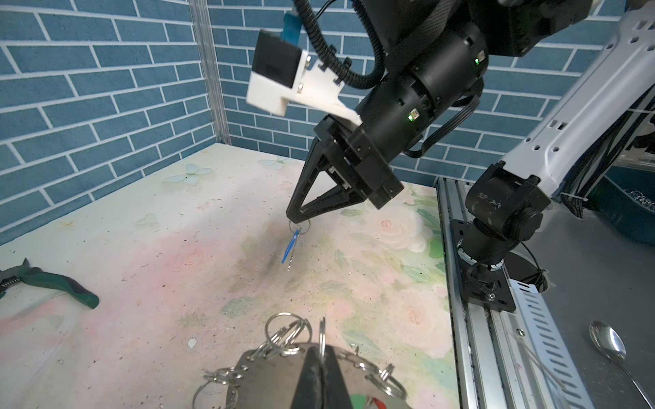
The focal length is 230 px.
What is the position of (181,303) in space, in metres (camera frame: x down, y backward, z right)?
(0.103, -0.322, -0.191)

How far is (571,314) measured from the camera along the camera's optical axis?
1.112ft

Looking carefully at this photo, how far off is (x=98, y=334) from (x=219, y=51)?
2.386 ft

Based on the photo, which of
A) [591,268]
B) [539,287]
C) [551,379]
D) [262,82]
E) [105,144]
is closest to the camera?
[262,82]

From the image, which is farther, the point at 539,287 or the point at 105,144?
the point at 105,144

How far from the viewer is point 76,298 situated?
302 mm

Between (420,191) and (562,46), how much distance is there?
357mm

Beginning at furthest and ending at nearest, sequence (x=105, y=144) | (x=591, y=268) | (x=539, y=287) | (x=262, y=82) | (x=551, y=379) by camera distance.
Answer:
(x=105, y=144), (x=591, y=268), (x=539, y=287), (x=551, y=379), (x=262, y=82)

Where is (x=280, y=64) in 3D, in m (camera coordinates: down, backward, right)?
(-0.105, -0.162, -0.027)

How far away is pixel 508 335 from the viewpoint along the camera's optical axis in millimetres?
309

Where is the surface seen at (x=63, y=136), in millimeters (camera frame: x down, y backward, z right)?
(-161, -448, -496)

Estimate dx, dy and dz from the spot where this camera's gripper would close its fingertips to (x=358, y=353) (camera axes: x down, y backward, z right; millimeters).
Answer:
(97, -187, 49)

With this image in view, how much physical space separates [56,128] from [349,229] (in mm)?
586

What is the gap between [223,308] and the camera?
1.047ft

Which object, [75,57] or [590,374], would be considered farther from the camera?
[75,57]

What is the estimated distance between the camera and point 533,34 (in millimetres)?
157

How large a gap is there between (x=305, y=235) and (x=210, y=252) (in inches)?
6.67

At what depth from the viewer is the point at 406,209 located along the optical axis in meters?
0.529

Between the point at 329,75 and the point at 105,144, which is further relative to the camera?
the point at 105,144

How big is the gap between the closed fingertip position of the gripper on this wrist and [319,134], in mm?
180

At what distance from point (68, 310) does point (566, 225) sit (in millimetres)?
910

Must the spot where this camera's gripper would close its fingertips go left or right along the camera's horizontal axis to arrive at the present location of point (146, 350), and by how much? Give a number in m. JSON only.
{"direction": "left", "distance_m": 0.203}

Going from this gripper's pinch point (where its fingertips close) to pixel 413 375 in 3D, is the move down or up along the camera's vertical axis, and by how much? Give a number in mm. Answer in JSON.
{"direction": "down", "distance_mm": 114}

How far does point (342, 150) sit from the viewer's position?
197mm

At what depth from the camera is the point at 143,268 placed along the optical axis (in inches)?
14.34

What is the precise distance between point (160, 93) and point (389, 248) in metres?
0.677

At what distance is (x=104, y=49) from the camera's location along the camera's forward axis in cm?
47.4
